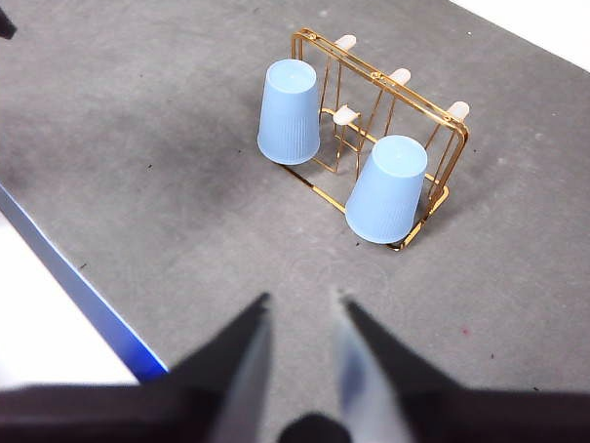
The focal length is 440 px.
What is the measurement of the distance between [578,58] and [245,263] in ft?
2.141

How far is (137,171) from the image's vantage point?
1.954 feet

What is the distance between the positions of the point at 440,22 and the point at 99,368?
0.749 meters

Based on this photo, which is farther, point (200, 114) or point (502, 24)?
point (502, 24)

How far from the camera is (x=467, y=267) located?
53.6cm

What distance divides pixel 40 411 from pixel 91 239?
1.749 ft

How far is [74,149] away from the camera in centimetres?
60.9

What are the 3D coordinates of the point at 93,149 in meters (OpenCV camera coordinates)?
(-0.275, -0.098, 0.610)

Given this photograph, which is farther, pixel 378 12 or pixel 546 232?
pixel 378 12

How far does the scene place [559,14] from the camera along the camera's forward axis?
2.281 feet

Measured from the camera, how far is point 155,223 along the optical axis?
1.821 feet

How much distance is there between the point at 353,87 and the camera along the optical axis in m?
0.688

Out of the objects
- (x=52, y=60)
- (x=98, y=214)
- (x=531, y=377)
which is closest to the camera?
(x=531, y=377)

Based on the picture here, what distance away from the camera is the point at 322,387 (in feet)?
1.525

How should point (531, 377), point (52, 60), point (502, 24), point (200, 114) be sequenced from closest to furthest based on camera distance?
point (531, 377) < point (200, 114) < point (52, 60) < point (502, 24)

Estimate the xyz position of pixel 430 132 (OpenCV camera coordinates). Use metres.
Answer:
(0.201, -0.133, 0.646)

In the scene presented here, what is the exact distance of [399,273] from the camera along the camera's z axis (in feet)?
1.739

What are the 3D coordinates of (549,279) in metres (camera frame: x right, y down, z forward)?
(0.310, 0.071, 0.530)

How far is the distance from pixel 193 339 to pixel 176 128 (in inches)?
12.09

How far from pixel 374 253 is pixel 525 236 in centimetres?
19.8

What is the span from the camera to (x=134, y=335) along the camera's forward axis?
48.6 centimetres

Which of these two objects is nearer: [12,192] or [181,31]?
[12,192]

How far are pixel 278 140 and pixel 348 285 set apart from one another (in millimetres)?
193
